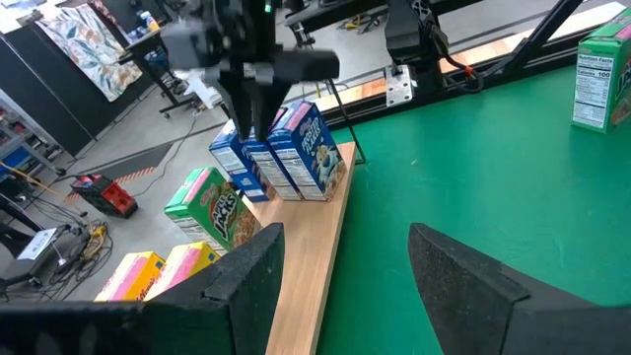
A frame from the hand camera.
In this shot, which object is farther from the gripper's fingertips, the blue cereal box at pixel (229, 151) or the yellow box at pixel (191, 256)?
(A) the blue cereal box
(B) the yellow box
A
To line up with the green box at pixel (207, 210), should the gripper slide right or left?
(A) right
(B) left
B
I need the image direction: is the blue cereal box at pixel (229, 151) up or down from the green box at pixel (207, 210) in this shot?
(A) up
(B) down
A
